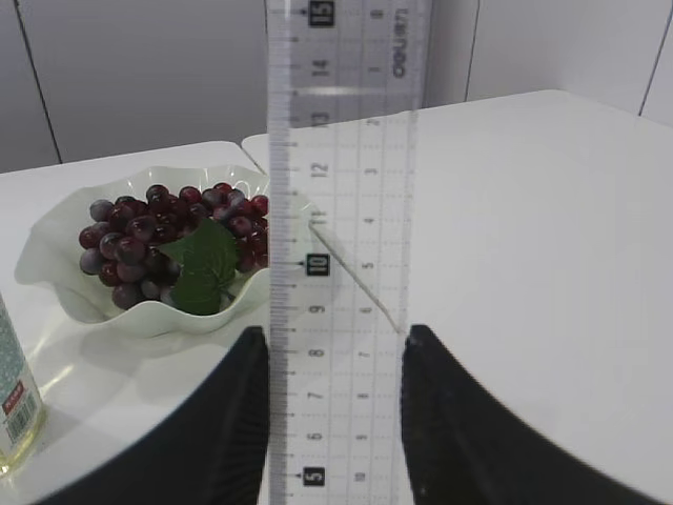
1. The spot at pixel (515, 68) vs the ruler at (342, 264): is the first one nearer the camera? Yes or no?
no
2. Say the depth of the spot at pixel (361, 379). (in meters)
0.113 meters
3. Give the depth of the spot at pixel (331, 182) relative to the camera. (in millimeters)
104 millimeters
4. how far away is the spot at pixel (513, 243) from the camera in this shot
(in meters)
0.488 meters
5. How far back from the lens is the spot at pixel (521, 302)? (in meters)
0.412 meters
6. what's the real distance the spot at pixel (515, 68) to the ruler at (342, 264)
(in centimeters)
104.8 centimeters
